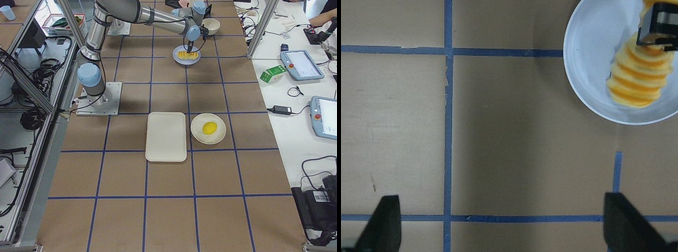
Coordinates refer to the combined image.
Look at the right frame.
You're looking through the wrist camera. How would you move to aim straight at the bread @ column 640, row 76?
Go 191 millimeters to the right and 34 millimeters up.

Determine the axial distance between the fingertips and the bread @ column 640, row 76.
Something like 259 millimeters.

What lateral offset separates the plate @ column 587, row 51 from the gripper's fingertips?
That's 137 millimeters to the right.

How far ahead of your fingertips is the plate @ column 587, row 51, counting only the way the gripper faces?
295 millimeters in the pointing direction.

